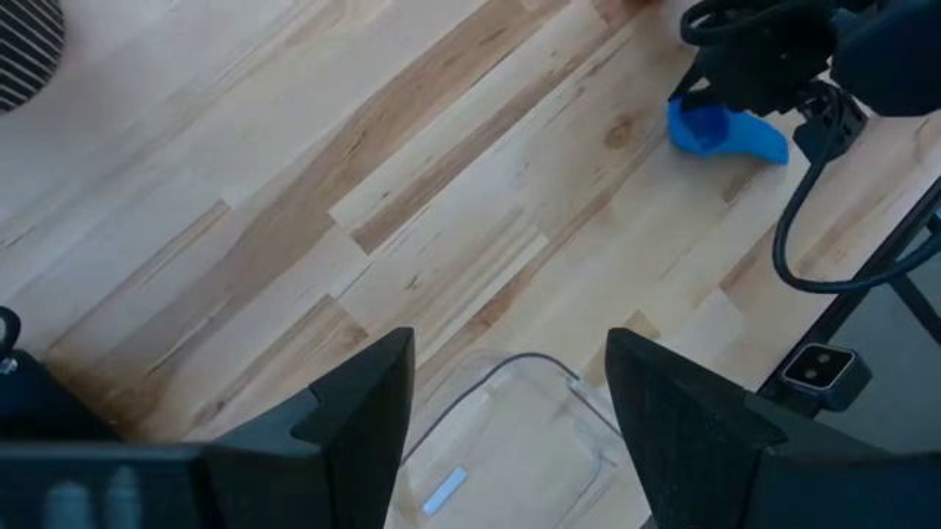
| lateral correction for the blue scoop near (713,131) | Right |
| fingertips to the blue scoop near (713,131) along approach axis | 31.9 cm |
